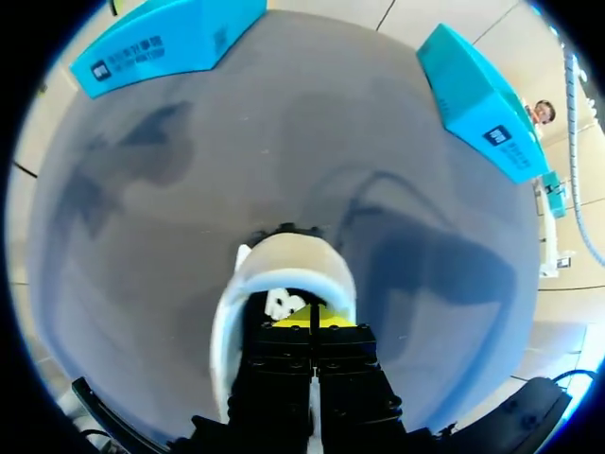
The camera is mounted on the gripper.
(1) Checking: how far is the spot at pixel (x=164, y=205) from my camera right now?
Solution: about 0.167 meters
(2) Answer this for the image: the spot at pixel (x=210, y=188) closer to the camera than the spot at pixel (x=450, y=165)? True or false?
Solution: true
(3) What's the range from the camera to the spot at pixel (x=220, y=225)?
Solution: about 0.180 meters
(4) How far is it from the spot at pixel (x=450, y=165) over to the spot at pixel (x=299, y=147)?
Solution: about 0.249 meters
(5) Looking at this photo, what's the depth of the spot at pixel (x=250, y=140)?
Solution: about 0.196 meters
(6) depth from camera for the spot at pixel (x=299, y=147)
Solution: about 0.207 meters
